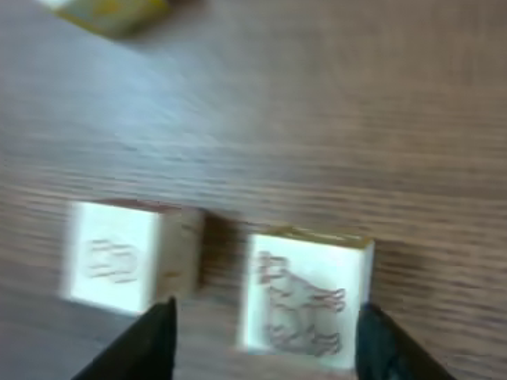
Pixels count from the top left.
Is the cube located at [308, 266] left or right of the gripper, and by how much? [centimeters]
right by 1.1 centimeters
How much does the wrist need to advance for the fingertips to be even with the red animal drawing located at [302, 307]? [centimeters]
1.6 centimeters
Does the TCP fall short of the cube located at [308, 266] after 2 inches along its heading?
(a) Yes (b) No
(b)
